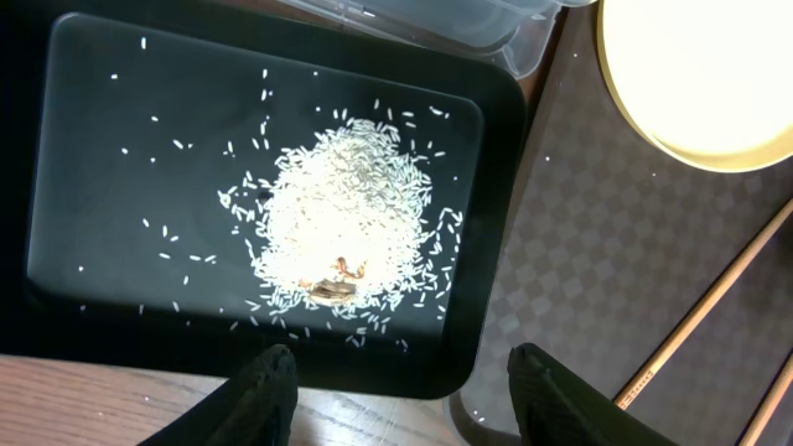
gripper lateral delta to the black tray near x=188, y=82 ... 118 millimeters to the left.
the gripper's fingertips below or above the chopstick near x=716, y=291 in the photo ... Below.
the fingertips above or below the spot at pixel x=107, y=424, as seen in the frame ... Above.
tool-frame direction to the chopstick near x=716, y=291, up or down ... Down.
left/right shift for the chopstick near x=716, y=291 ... 225 millimeters to the right.
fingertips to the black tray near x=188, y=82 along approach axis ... 164 millimeters.
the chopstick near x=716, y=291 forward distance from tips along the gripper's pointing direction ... 163 millimeters.
